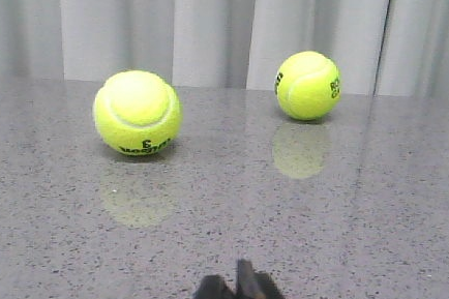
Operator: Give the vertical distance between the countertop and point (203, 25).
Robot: Point (203, 25) is 7.4 centimetres above the countertop.
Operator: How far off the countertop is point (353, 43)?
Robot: Measured up from the countertop, point (353, 43) is at 6.0 centimetres.
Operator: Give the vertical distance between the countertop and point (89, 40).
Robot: Measured up from the countertop, point (89, 40) is at 5.0 centimetres.
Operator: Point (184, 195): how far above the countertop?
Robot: Measured up from the countertop, point (184, 195) is at 0.0 centimetres.
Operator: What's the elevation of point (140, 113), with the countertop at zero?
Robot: Relative to the countertop, the height of point (140, 113) is 4.3 centimetres.
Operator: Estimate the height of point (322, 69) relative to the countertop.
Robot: Measured up from the countertop, point (322, 69) is at 5.6 centimetres.
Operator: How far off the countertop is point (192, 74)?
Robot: Relative to the countertop, the height of point (192, 74) is 1.5 centimetres.
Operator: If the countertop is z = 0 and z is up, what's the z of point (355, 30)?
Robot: Point (355, 30) is 7.5 centimetres above the countertop.
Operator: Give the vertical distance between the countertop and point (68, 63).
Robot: Measured up from the countertop, point (68, 63) is at 2.2 centimetres.
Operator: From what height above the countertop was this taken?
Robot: The camera is 15.1 centimetres above the countertop.
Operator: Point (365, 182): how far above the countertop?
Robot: Point (365, 182) is 0.0 centimetres above the countertop.
